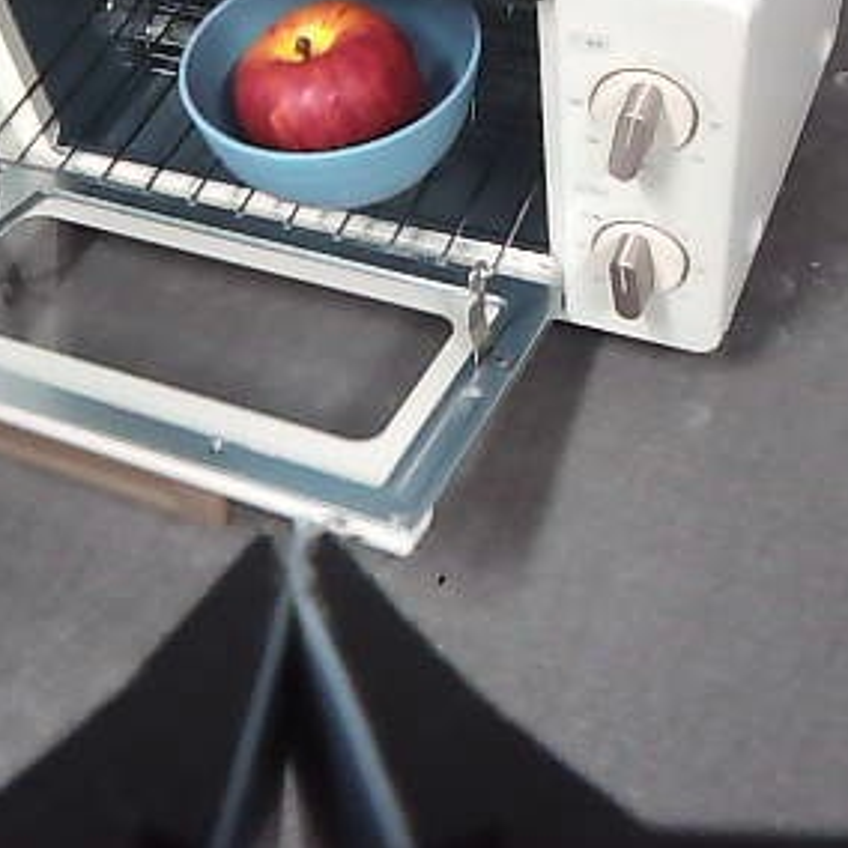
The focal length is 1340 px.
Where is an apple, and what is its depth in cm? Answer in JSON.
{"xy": [329, 76], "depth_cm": 53.0}
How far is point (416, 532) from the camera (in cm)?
47.4
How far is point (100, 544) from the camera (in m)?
0.571
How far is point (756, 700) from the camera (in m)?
0.485
